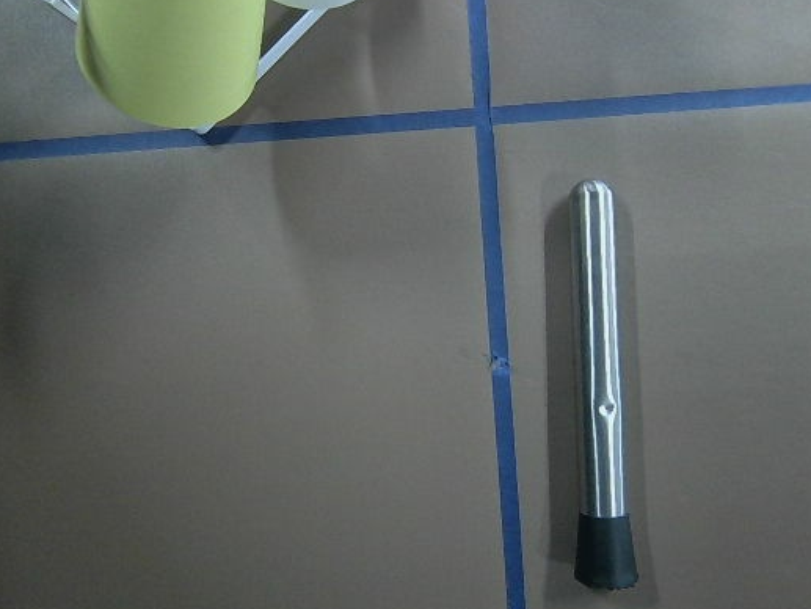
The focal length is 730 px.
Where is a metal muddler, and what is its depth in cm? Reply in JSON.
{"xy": [603, 564], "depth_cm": 36.6}
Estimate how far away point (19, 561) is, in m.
0.397
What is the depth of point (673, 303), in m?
0.391
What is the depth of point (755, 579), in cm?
38.9
